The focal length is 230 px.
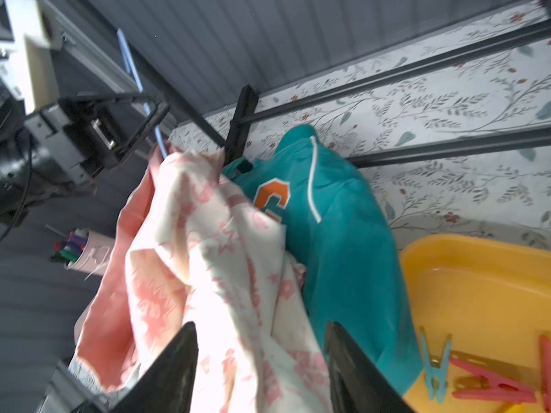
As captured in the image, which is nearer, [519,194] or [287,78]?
[519,194]

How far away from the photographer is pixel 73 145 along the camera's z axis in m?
0.191

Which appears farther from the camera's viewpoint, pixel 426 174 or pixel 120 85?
pixel 120 85

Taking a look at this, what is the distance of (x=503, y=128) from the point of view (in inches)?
12.43

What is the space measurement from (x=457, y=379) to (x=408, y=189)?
0.209 meters

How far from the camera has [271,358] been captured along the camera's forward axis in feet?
0.500

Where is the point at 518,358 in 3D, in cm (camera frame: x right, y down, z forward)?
(22.3, 13.0, 22.7)

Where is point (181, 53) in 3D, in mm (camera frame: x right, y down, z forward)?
(-252, -381, 599)

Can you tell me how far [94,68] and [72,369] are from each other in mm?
749

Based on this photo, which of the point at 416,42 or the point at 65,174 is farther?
the point at 416,42

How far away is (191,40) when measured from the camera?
1.847ft

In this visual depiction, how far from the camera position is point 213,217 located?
0.193 metres

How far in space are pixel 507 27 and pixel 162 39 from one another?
693mm

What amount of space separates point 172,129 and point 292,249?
78.3 cm

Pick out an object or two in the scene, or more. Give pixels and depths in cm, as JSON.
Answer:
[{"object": "yellow tray", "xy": [481, 279], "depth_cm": 26.0}, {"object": "teal jacket", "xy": [345, 233], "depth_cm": 20.0}]

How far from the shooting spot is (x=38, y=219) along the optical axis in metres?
0.547

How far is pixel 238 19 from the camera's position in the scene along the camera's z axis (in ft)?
1.646

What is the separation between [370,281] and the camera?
18.2 centimetres
